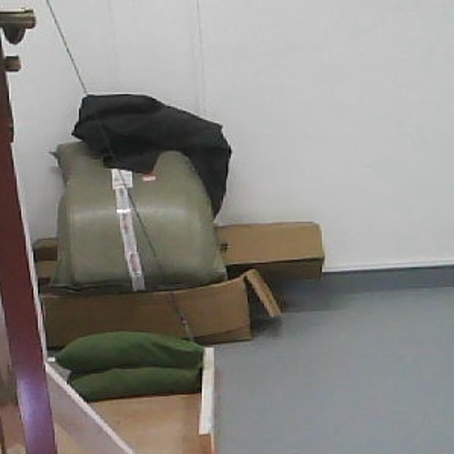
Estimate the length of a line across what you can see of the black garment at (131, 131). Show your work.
True size ≈ 61.5 cm
Edge pixels: (80, 108), (227, 174)
Apparent size = √((227 - 80)² + (174 - 108)²) = 161 px
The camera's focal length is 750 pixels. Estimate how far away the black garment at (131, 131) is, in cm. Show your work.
Depth = focal length · true size / apparent size = 750 · 61.5 / 161 = 286.5 cm
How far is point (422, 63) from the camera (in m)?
3.18
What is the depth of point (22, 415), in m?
0.97
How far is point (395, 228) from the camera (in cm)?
341.4
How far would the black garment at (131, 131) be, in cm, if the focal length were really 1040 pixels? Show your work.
Depth = focal length · true size / apparent size = 1040 · 61.5 / 161 = 397.3 cm
